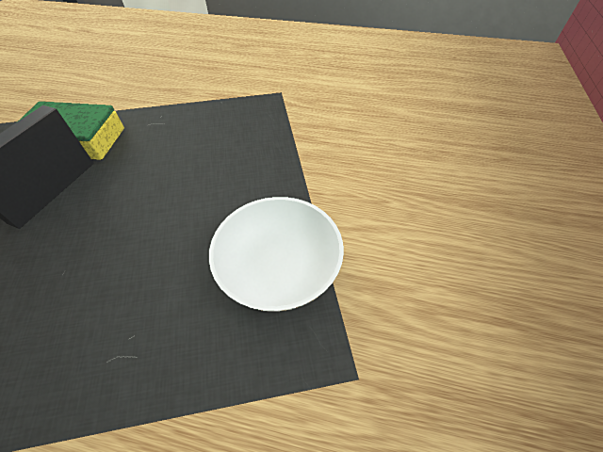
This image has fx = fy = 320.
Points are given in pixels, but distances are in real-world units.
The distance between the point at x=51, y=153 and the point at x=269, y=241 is 21.9 cm.
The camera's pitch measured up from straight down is 37 deg.
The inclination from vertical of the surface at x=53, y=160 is 0 deg.
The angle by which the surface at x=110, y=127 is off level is 89 deg.
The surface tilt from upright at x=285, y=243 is 90 deg.
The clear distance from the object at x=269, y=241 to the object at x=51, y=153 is 18.0 cm.
